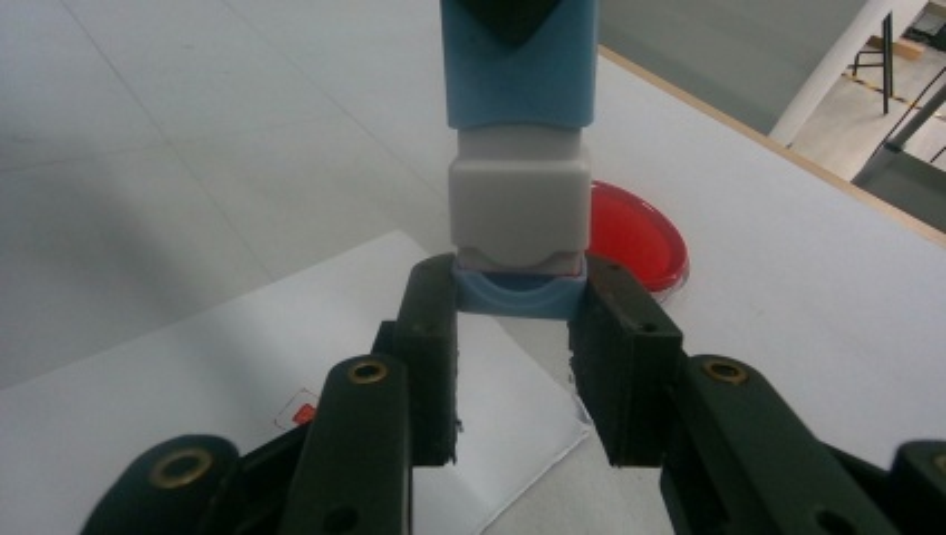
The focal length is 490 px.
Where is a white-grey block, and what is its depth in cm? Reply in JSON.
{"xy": [518, 201], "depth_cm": 8.0}
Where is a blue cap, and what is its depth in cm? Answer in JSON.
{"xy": [518, 293], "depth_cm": 8.8}
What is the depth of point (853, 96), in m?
3.095
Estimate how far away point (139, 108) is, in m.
0.225
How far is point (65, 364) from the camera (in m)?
0.134
